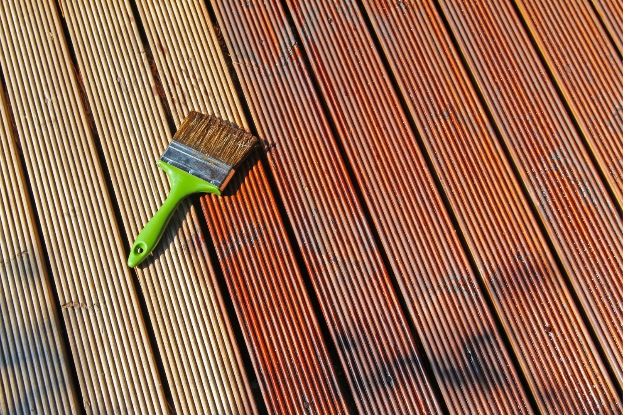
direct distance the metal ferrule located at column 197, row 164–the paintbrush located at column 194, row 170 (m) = 0.01
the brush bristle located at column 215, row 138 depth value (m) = 0.83
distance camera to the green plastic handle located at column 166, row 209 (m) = 0.81
